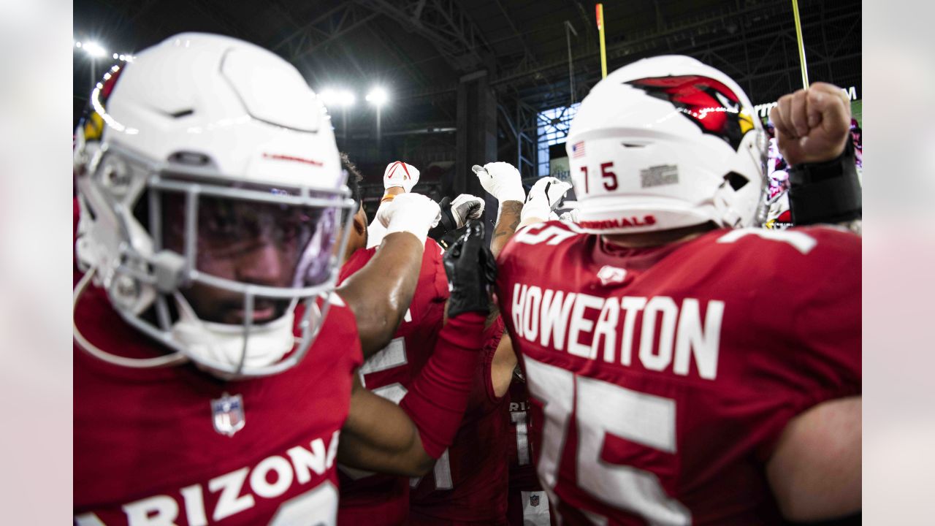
I'd like the distance from the camera to the white chin cup at [232, 340].
56.9 cm or so.

What's the z-distance of the jersey sleeve at [812, 329] from the camera?
Roughly 54.5 cm from the viewpoint.

What is the distance between the camera and the white football helmet at [211, 204]?
Maybe 54.7 cm.

Determine the distance from the black football glove at [470, 272] to the white football helmet at [211, 204].
Roughly 39.3 cm in a straight line.

